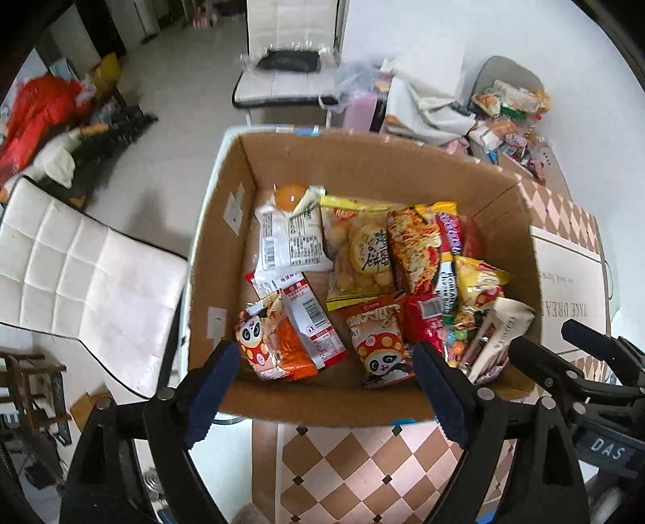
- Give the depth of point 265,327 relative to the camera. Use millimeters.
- The depth is 211 millimeters.
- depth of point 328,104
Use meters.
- The depth is 0.731 meters.
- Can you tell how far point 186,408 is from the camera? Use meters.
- Looks like 0.064 meters.
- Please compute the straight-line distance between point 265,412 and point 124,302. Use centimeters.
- Straight line: 64.2 centimeters.
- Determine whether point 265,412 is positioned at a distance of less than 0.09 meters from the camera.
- nope
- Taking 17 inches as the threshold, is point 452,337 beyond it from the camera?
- nope
